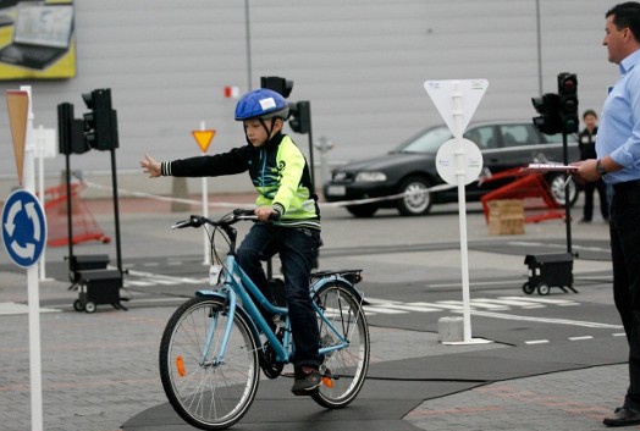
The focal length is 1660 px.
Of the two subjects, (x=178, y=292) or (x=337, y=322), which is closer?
(x=337, y=322)

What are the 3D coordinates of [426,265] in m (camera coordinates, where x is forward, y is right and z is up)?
(22.88, 1.47, -0.69)

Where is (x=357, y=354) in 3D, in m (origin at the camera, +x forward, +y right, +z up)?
(10.29, 0.23, -0.86)

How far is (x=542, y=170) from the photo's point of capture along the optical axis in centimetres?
905

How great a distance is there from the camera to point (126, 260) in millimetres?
25138

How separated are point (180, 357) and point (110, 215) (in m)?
27.8

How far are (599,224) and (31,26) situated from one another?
16.9 meters

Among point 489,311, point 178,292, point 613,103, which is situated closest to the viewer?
point 613,103

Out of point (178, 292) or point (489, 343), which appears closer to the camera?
point (489, 343)

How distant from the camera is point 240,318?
9.39 metres

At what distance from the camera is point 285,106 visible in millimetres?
9526

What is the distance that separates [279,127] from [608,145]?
6.23ft

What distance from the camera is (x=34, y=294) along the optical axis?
25.5ft

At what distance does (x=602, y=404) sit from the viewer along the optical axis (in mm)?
9823

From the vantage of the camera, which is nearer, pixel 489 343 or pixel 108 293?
pixel 489 343

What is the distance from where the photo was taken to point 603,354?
12185 millimetres

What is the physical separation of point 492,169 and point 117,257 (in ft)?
47.7

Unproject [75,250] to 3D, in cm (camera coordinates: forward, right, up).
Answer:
(2768, -409, -59)

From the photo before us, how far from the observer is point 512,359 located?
39.6 ft

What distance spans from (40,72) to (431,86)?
94.1ft

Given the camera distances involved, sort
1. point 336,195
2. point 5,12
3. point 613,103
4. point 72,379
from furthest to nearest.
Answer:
1. point 5,12
2. point 336,195
3. point 72,379
4. point 613,103

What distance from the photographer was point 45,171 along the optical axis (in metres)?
40.8

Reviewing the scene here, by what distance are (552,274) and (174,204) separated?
1935cm
